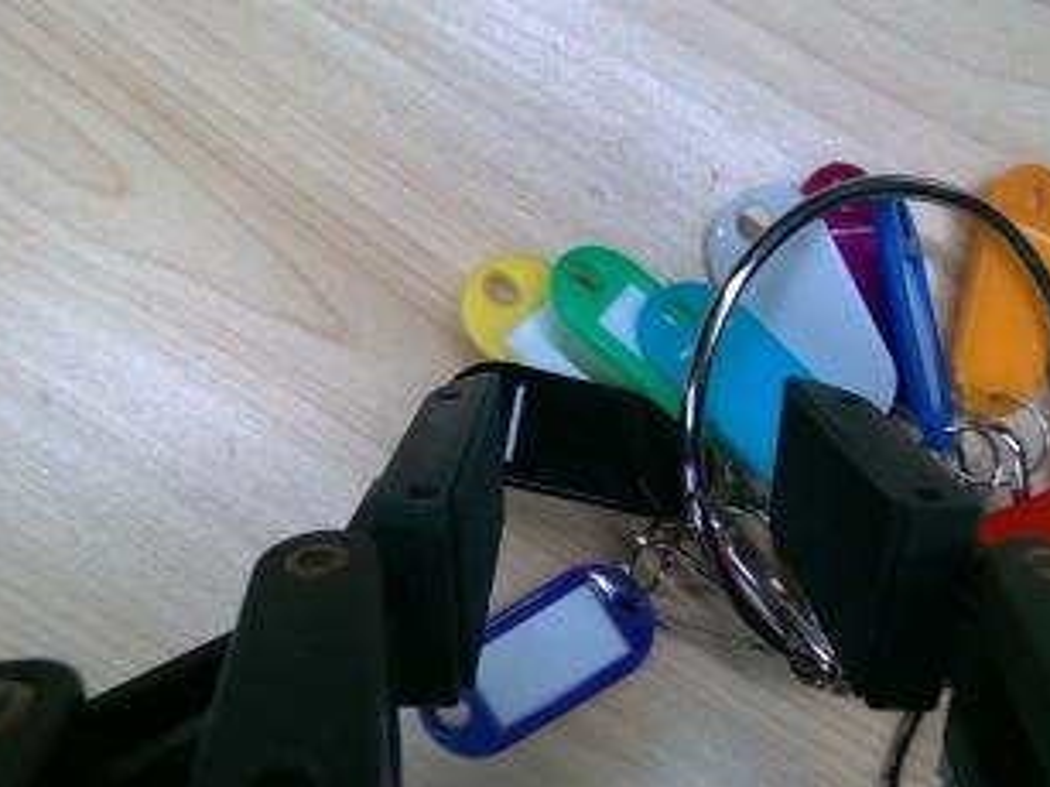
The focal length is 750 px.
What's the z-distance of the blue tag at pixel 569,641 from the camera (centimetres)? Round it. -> 13 cm.
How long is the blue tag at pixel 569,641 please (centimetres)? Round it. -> 5 cm.
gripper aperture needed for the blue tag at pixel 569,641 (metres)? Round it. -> 0.02 m.
